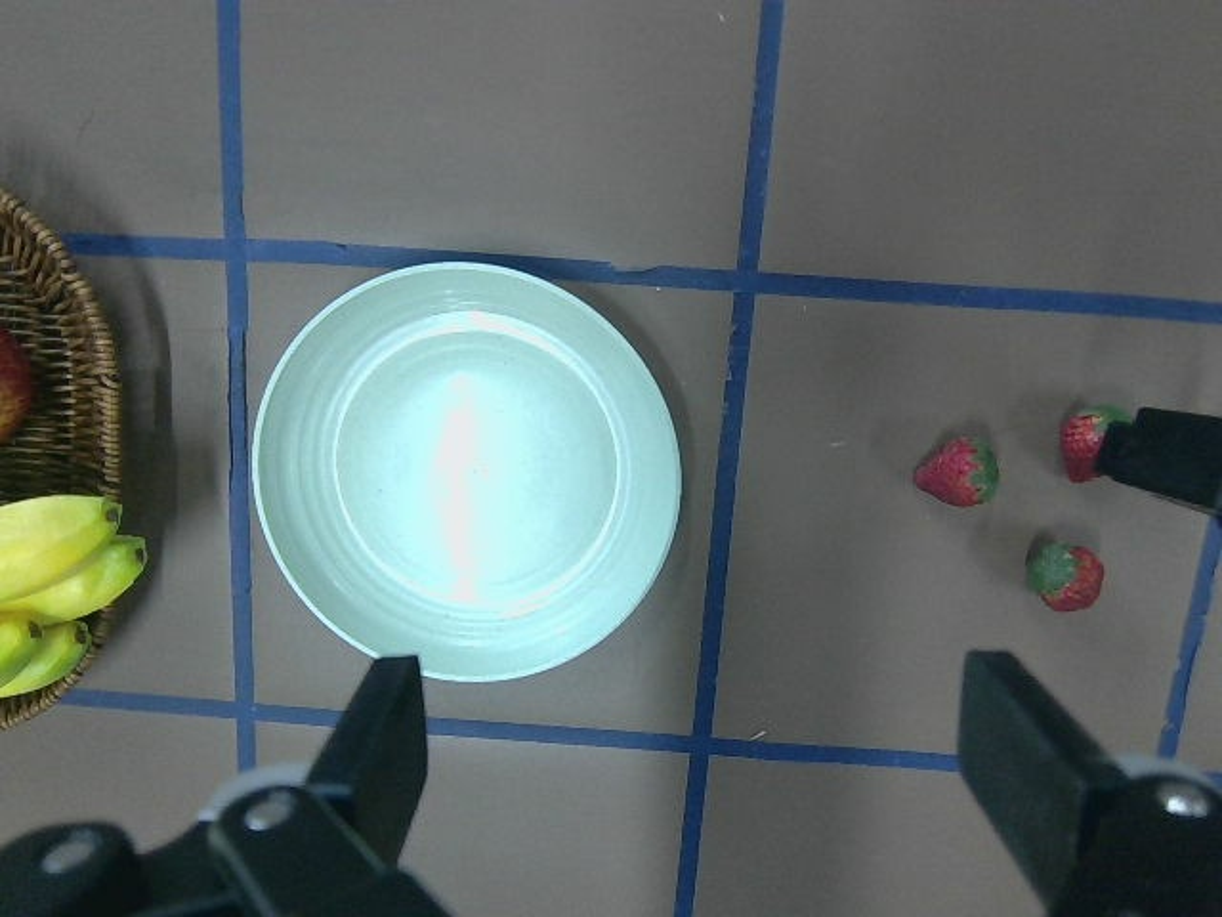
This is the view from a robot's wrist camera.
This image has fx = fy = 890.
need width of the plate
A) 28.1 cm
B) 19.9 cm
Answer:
B
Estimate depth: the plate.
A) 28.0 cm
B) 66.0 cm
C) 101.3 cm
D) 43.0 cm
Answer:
D
